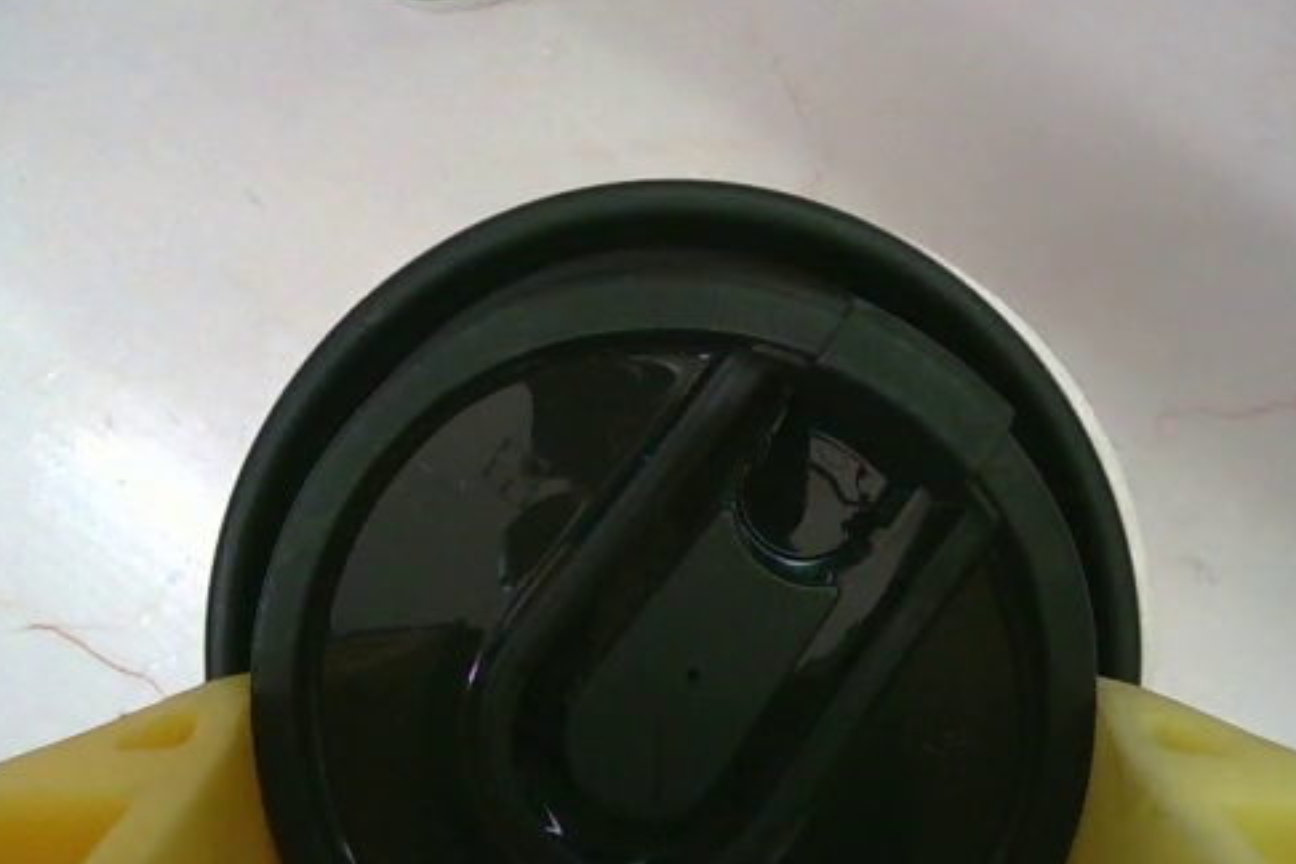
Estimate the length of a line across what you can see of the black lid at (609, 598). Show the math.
Physical size ~ 8.1 cm
Edge pixels: (214, 598), (1132, 598)
Apparent size = 1132 - 214 = 918 px
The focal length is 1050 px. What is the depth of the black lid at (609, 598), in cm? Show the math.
Distance = focal length * physical size / apparent size = 1050 * 8.1 / 918 = 9.3 cm
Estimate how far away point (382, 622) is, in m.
0.09
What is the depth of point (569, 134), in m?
0.22
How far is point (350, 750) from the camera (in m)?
0.09
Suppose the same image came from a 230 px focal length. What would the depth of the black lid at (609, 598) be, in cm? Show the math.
Distance = focal length * physical size / apparent size = 230 * 8.1 / 918 = 2.0 cm
